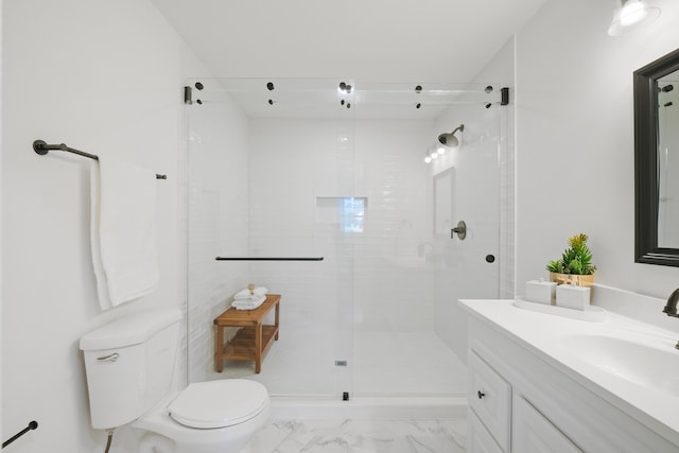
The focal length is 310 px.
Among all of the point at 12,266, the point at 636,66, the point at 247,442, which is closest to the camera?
the point at 12,266

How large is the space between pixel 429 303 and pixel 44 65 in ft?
7.82

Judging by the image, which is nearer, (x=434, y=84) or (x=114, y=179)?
(x=114, y=179)

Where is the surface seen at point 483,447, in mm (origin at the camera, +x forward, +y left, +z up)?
(1223, -571, -876)

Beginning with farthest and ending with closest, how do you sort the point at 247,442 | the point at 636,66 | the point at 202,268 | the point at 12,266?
1. the point at 202,268
2. the point at 247,442
3. the point at 636,66
4. the point at 12,266

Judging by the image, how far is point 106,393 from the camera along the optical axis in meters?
1.23

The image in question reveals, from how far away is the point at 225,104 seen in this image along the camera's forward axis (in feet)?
7.19

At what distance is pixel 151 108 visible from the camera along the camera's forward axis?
5.52 feet

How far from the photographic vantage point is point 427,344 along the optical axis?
90.0 inches

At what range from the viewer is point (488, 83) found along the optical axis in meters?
2.19

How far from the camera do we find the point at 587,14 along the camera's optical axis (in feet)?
4.61

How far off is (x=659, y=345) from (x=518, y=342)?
15.9 inches

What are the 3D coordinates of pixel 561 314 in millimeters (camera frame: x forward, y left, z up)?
(1217, -879, -348)

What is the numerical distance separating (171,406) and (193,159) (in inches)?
57.6

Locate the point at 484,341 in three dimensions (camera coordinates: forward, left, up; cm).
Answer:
(125, -59, -46)

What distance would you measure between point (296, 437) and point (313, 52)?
2.43m

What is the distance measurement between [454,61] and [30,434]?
288 cm

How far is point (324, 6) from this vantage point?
1.66 metres

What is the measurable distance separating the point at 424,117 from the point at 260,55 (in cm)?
124

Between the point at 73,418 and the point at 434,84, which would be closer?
the point at 73,418

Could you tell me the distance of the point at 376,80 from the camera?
2.39m

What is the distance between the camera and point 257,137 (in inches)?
86.6

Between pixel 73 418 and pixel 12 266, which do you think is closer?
pixel 12 266
